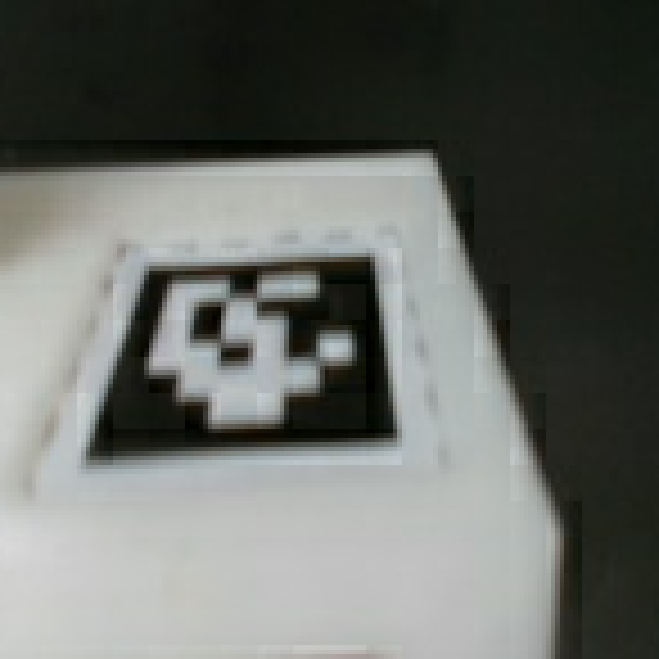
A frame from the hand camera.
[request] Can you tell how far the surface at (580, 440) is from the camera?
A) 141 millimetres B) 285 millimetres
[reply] A
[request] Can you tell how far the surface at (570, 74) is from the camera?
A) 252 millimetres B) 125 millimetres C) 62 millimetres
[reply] B
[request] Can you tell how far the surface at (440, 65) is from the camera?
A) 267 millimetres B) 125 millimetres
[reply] B
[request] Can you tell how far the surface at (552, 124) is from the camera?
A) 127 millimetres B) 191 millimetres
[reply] A
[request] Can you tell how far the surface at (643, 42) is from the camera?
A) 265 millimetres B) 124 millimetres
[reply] B
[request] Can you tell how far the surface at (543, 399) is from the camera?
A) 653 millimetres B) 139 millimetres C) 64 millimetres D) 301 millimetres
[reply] B
